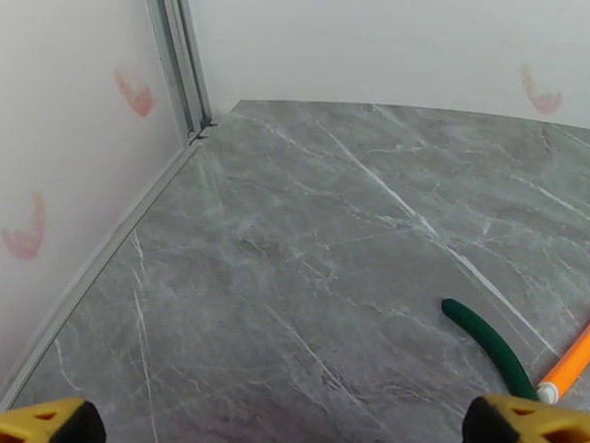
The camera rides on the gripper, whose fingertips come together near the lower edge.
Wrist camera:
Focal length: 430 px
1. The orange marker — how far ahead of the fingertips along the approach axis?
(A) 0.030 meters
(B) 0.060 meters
(B) 0.060 meters
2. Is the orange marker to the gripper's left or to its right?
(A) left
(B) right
(B) right
